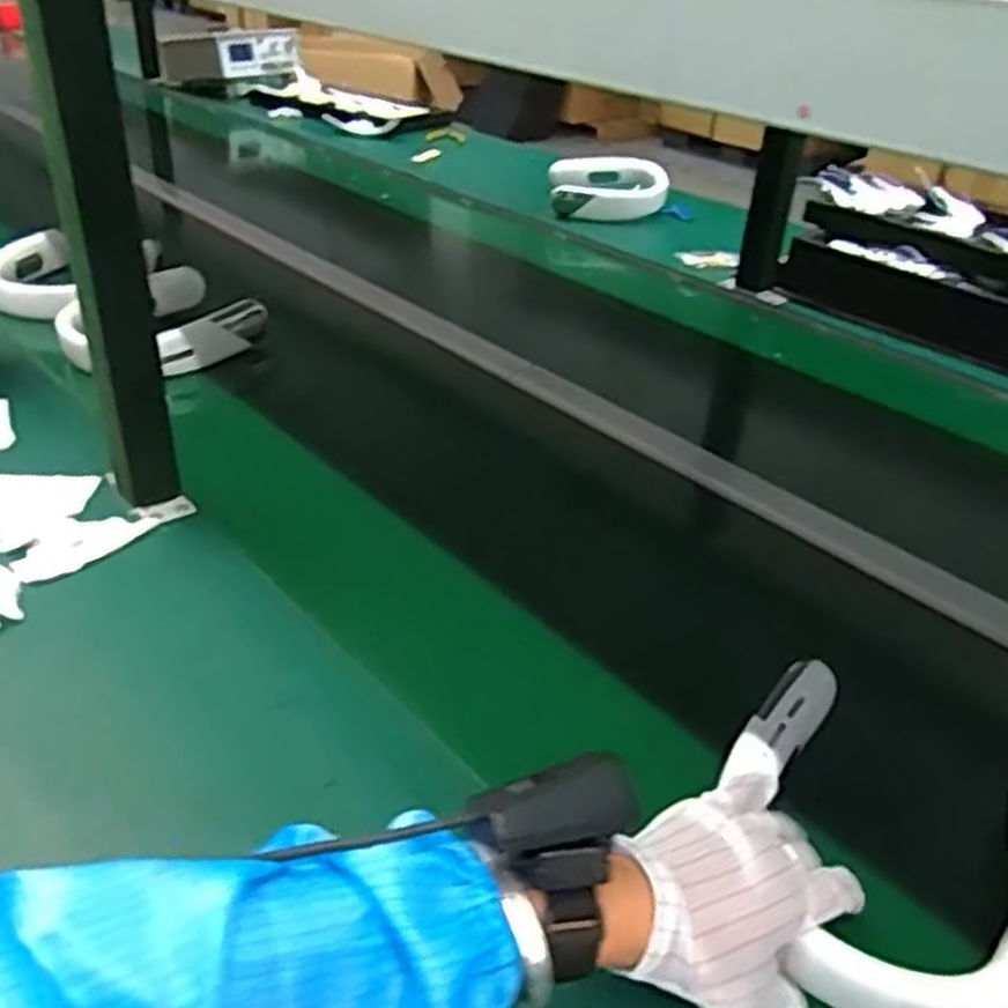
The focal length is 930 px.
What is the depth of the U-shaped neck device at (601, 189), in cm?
164.4
